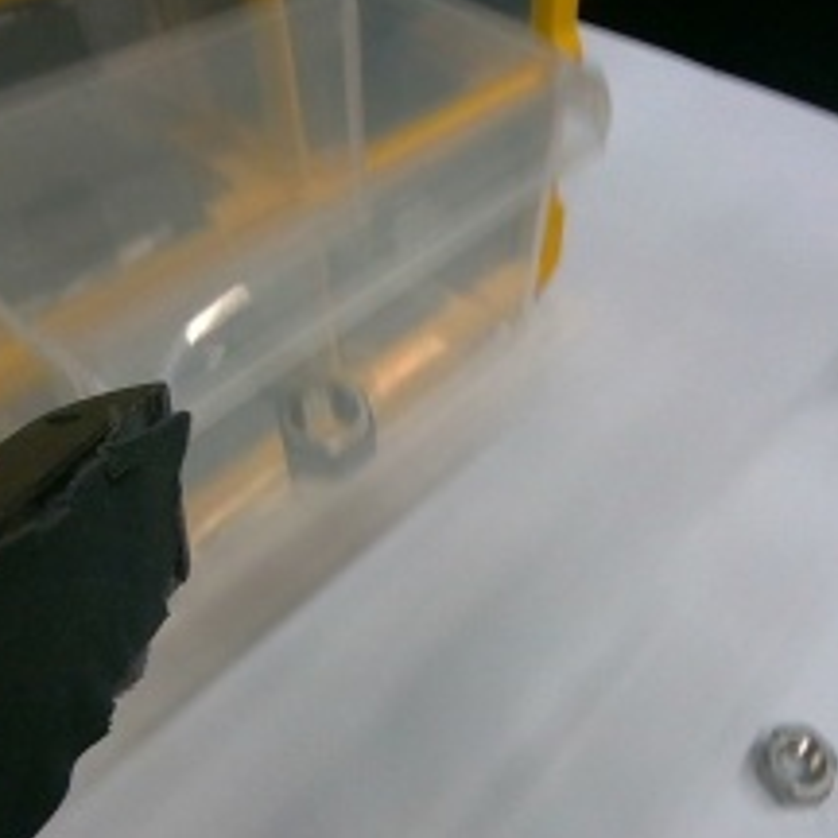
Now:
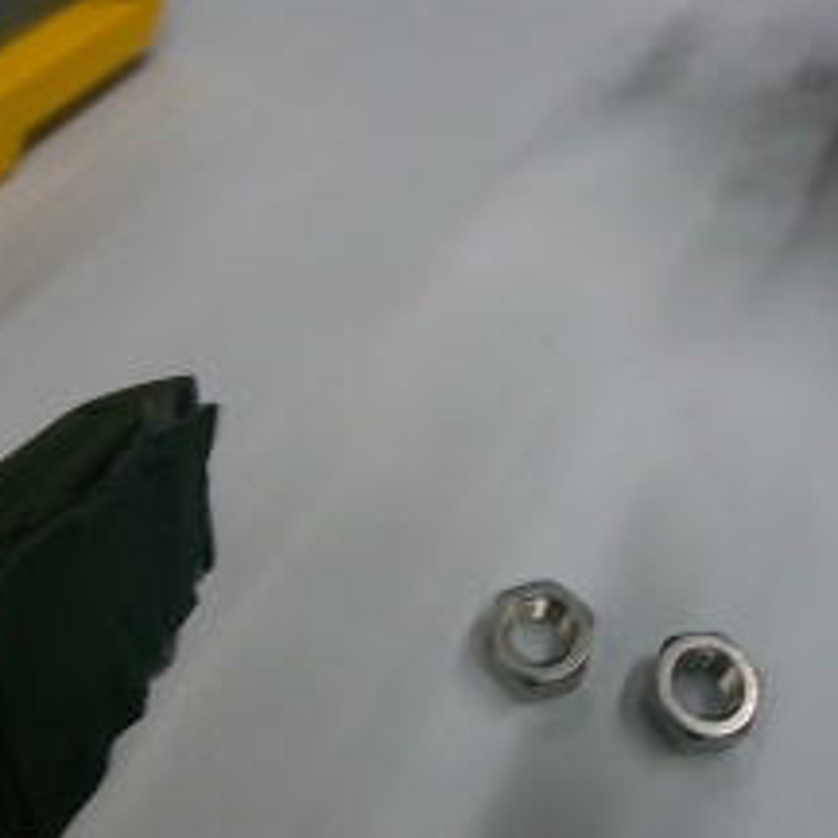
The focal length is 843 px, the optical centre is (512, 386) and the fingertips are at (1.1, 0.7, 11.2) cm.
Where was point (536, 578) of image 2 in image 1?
[798, 720]
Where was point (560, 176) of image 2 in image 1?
[825, 426]
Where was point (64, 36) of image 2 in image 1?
[506, 285]
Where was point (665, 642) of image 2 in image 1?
out of view
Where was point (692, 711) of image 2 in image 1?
out of view
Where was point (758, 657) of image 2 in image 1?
out of view
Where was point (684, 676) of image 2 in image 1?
out of view
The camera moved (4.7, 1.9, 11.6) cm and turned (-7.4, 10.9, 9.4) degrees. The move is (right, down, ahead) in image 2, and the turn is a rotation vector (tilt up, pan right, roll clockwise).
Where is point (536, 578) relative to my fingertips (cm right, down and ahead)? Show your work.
In image 1: (798, 720)
Lens distortion: small
With the camera's turn undone = (798, 720) rotated by (7.4, -10.9, -9.4) degrees = (659, 553)
Disparity in x = 659 - 536 = 123 px
Pixels from centre = 659 - 512 = 147 px
Depth = (focal length * move right - pixels from centre * move ahead) / disparity = (843 * 4.7 - 147 * 11.6) / 123 = (3962.1 - 1705.2) / 123 = 2256.9 / 123 = 18.3 cm
Right of the camera = (x - centre x) * depth / focal length = (536 - 512) * 18.3 / 843 = 0.5 cm
Down from the camera = (y - centre y) * depth / focal length = (578 - 386) * 18.3 / 843 = 4.2 cm
From the fingertips = (right, down, depth) - fingertips = (0.5, 4.2, 18.3) - (1.1, 0.7, 11.2) = (-0.6, 3.5, 7.1) cm
Would the fingertips close on that exact spot? no
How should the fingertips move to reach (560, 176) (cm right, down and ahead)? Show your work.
In image 1: (825, 426)
Lens distortion: small
With the camera's turn undone = (825, 426) rotated by (7.4, -10.9, -9.4) degrees = (648, 281)
Disparity in y = 281 - 176 = 105 px
Pixels from centre = 281 - 386 = -105 px
Depth = (focal length * move down - pixels from centre * move ahead) / disparity = (843 * 1.9 - (-105) * 11.6) / 105 = (1601.7 - (-1218)) / 105 = 2819.7 / 105 = 26.9 cm
Right of the camera = (x - centre x) * depth / focal length = (560 - 512) * 26.9 / 843 = 1.5 cm
Down from the camera = (y - centre y) * depth / focal length = (176 - 386) * 26.9 / 843 = -6.7 cm
From the fingertips = (right, down, depth) - fingertips = (1.5, -6.7, 26.9) - (1.1, 0.7, 11.2) = (0.4, -7.4, 15.7) cm
Would the fingertips close on that exact spot? no
